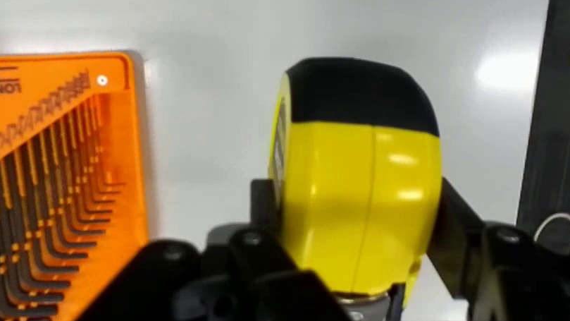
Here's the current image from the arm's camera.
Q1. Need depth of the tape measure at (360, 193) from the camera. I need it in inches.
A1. 5.5 in.

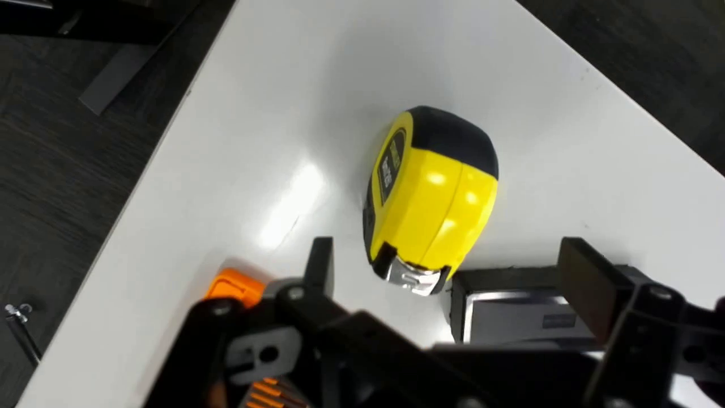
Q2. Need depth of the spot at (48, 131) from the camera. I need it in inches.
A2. 50.6 in.

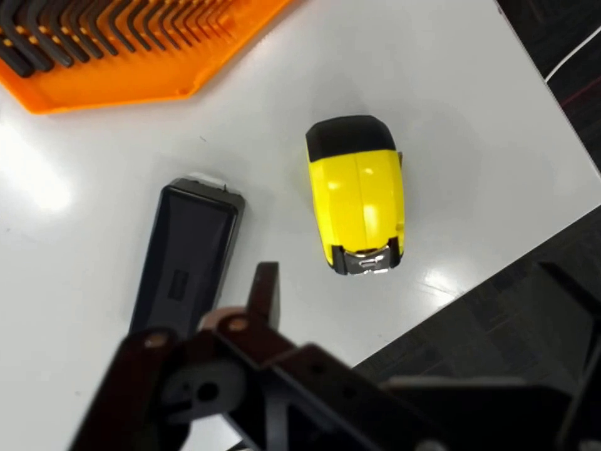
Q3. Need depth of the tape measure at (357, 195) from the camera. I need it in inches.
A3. 8.8 in.

